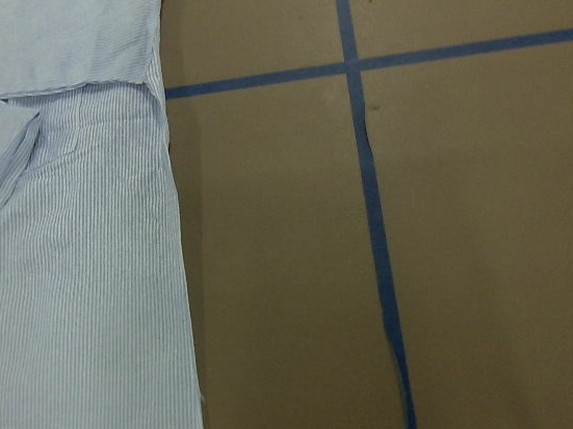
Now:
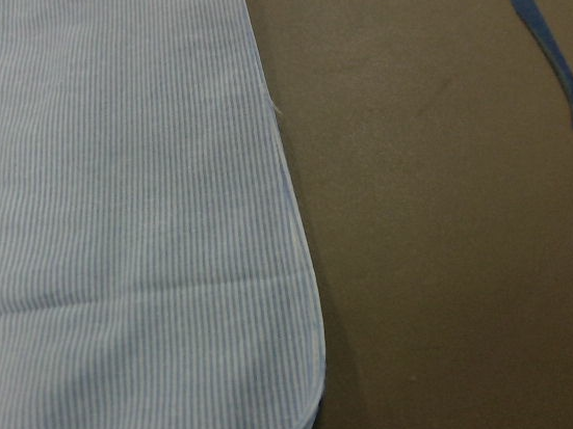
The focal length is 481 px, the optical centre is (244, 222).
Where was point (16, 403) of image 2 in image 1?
out of view
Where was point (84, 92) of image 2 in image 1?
[63, 349]
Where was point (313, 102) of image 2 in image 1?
[228, 387]
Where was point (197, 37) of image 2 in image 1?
[149, 308]
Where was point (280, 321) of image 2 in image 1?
out of view
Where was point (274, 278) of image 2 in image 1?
out of view
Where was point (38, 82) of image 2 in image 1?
[29, 330]
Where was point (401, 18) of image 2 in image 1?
[301, 316]
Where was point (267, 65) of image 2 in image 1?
[199, 345]
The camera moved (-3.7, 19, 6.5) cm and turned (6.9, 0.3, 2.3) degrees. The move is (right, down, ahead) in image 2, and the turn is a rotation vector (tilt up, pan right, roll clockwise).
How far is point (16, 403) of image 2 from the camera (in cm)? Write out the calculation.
In image 1: out of view, so can't triangulate
Estimated depth ≈ 17.7 cm
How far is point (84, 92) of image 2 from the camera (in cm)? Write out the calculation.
In image 1: (63, 349)
Lens distortion: small
Corrected for the turn = (63, 349) rotated by (-6.9, -0.3, -2.3) degrees = (59, 421)
Parallax in y = 421 - 92 = 329 px
Pixels from centre = 421 - 222 = 199 px
Depth = (focal length × move down - pixels from centre × move ahead) / parallax = (481 × 19 - 199 × 6.5) / 329 = (9139 - 1293.5) / 329 = 7845.5 / 329 = 23.8 cm
